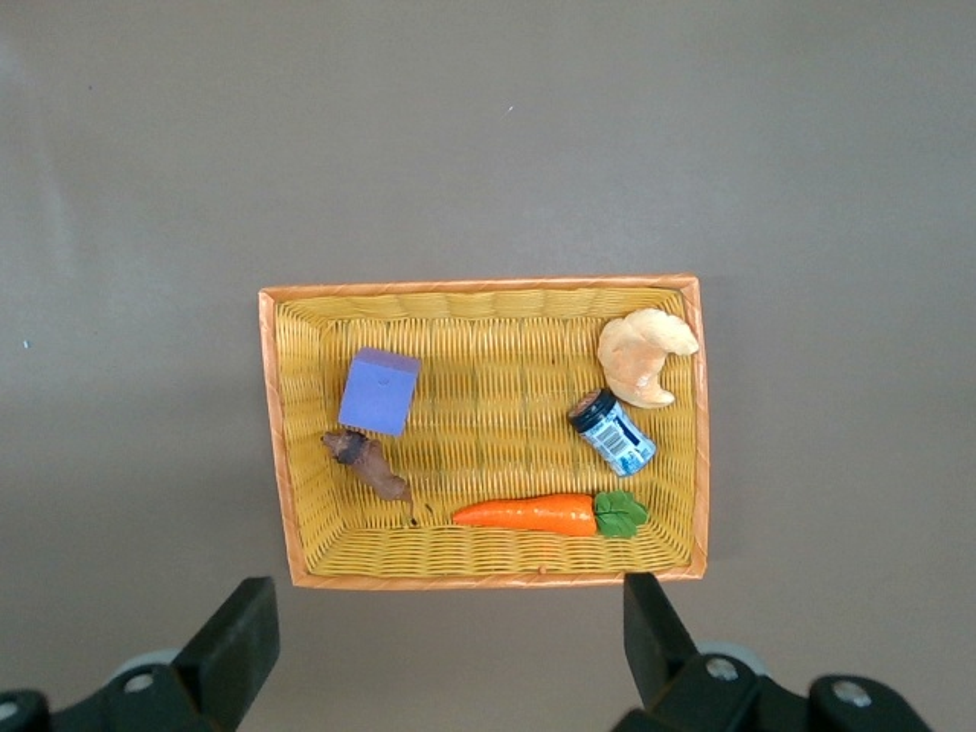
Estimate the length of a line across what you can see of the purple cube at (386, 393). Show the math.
Actual span ≈ 5.9 cm
Edge pixels: (346, 383), (411, 400)
Span in pixels = sqrt((411 - 346)^2 + (400 - 383)^2) = 67 px
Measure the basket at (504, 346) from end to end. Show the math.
Actual span ≈ 39.0 cm
Edge pixels: (274, 440), (707, 428)
Span in pixels = sqrt((707 - 274)^2 + (440 - 428)^2) = 433 px
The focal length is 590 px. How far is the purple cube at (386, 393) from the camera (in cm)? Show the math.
Depth = focal length * actual span / span in pixels = 590 * 5.9 / 67 = 52.0 cm
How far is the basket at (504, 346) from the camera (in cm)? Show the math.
Depth = focal length * actual span / span in pixels = 590 * 39.0 / 433 = 53.1 cm
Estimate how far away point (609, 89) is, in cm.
56.1
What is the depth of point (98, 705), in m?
0.099
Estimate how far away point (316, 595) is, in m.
0.619
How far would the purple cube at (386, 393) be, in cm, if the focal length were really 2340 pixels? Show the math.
Depth = focal length * actual span / span in pixels = 2340 * 5.9 / 67 = 206.1 cm
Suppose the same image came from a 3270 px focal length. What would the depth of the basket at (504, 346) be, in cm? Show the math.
Depth = focal length * actual span / span in pixels = 3270 * 39.0 / 433 = 294.5 cm
